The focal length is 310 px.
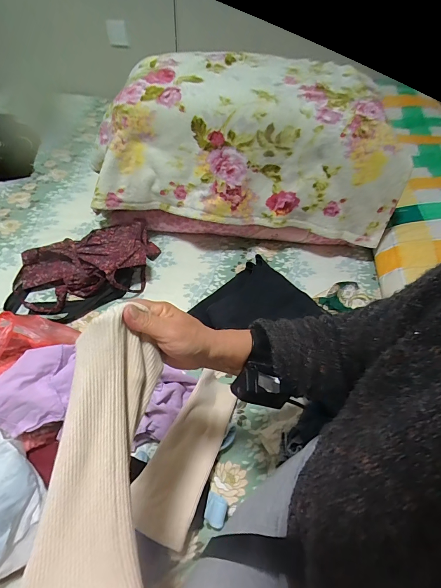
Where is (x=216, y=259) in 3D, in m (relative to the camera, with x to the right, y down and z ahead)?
(-0.012, -0.098, 0.870)

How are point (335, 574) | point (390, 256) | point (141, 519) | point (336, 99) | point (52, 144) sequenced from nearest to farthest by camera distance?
point (335, 574) → point (141, 519) → point (336, 99) → point (390, 256) → point (52, 144)

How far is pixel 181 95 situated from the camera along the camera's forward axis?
697 mm

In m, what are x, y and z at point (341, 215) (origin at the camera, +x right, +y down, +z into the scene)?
(0.306, -0.197, 0.782)

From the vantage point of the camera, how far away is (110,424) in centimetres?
28.7

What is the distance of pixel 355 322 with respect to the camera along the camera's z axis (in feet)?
1.15

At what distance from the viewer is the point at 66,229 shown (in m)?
0.90

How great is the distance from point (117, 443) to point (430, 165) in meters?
1.15

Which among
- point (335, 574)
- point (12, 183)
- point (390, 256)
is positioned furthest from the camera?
point (12, 183)

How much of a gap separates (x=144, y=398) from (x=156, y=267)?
0.55m

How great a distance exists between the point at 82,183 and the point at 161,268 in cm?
46.6

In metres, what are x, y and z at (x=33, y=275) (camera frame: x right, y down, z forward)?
(-0.457, -0.045, 0.756)

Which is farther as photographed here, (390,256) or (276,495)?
(390,256)

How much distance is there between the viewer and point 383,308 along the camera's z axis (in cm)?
31.2

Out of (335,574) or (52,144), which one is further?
(52,144)

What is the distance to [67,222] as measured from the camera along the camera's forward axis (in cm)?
91.6

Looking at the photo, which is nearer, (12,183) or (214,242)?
(214,242)

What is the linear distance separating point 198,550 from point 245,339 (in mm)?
362

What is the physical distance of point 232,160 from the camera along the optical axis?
2.404 ft

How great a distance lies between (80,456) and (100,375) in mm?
70

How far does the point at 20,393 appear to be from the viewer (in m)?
0.49

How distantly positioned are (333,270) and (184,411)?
0.55 meters

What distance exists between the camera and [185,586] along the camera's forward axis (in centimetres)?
42.5
